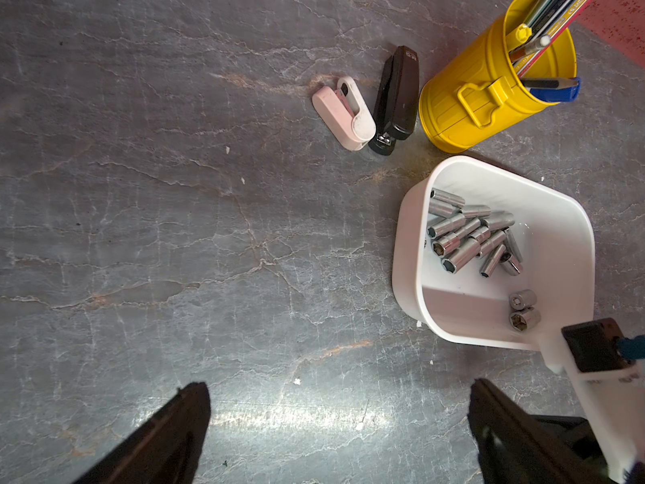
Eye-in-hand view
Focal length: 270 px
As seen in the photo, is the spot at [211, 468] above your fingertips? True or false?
False.

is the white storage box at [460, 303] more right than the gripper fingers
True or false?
true

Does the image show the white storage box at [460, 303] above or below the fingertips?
The white storage box at [460, 303] appears above the fingertips in the image.

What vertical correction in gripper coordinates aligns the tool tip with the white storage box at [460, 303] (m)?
It's 0.121 metres down.

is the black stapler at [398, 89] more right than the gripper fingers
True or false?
true

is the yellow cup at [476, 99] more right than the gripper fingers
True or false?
true

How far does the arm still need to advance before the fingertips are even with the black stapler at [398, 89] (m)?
I'd say 0.244 metres.

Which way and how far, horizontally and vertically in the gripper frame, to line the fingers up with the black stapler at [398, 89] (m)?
Move the gripper 0.061 metres right and 0.091 metres up.

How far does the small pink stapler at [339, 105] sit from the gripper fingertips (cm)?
The gap is 24.6 centimetres.

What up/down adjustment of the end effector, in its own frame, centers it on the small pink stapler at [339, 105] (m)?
Move 0.078 metres up.

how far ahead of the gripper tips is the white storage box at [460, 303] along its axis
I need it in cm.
Roughly 19.4 centimetres.

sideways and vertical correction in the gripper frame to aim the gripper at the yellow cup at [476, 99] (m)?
The in-plane displacement from the gripper axis to the yellow cup at [476, 99] amounts to 0.134 metres right and 0.083 metres up.

